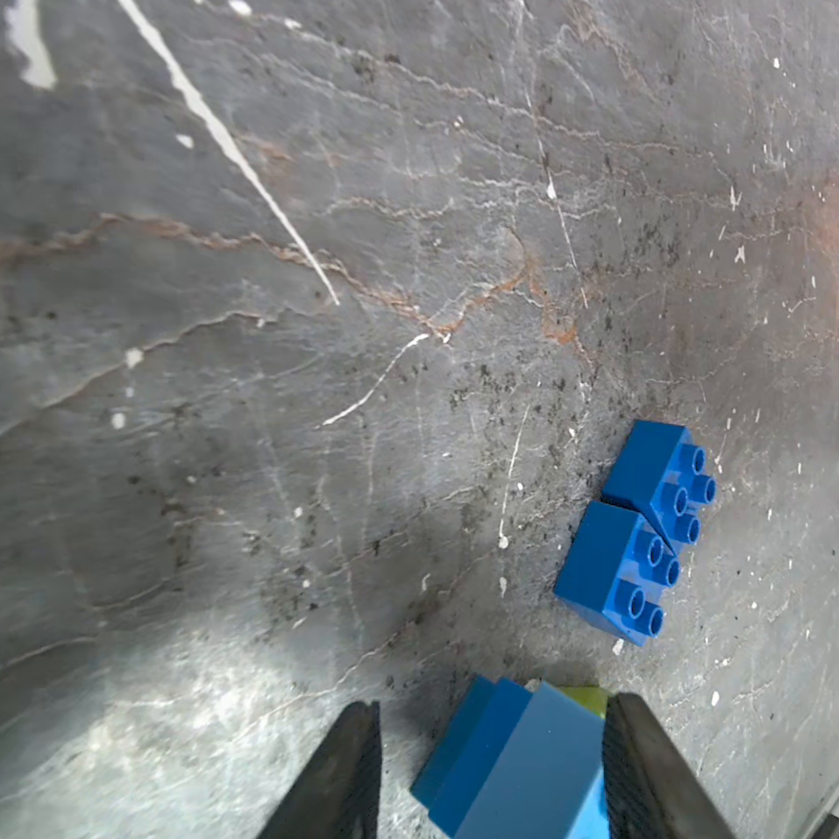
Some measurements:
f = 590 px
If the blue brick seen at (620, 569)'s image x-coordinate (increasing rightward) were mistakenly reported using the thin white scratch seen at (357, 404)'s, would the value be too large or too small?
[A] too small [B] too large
[A] too small
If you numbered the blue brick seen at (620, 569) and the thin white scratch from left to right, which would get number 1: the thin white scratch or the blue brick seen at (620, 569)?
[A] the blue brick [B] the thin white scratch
[B] the thin white scratch
